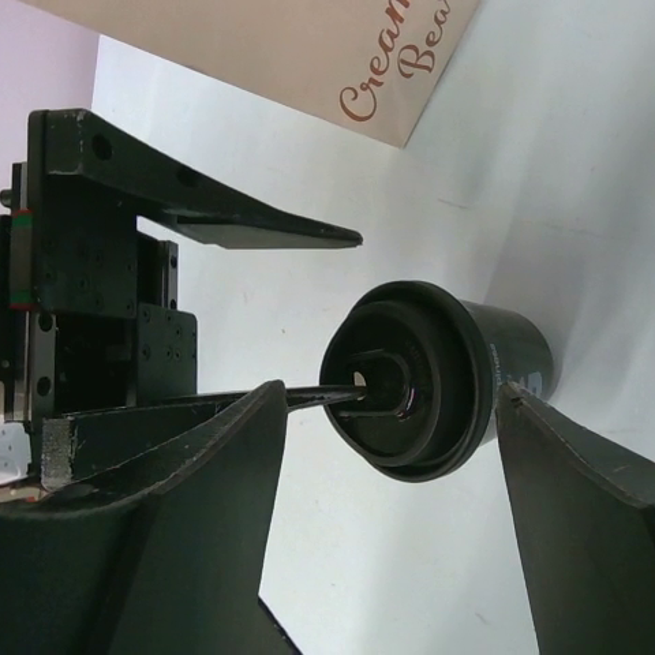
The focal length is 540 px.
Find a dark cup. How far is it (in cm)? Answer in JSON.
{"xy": [433, 355], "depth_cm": 21.2}
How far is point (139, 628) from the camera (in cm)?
7.0
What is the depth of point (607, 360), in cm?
27.1
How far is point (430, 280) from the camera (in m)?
0.35
